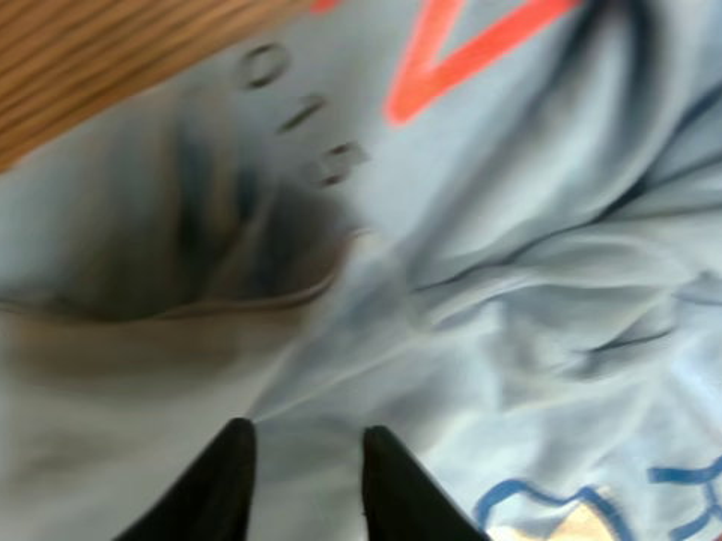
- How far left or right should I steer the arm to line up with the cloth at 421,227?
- Probably 32 millimetres to the right.
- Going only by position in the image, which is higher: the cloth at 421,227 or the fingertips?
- In the image, the cloth at 421,227 appears higher than the fingertips.
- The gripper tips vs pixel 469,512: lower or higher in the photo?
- In the photo, the gripper tips appear higher than pixel 469,512.
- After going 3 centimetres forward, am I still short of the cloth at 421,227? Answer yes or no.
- Yes
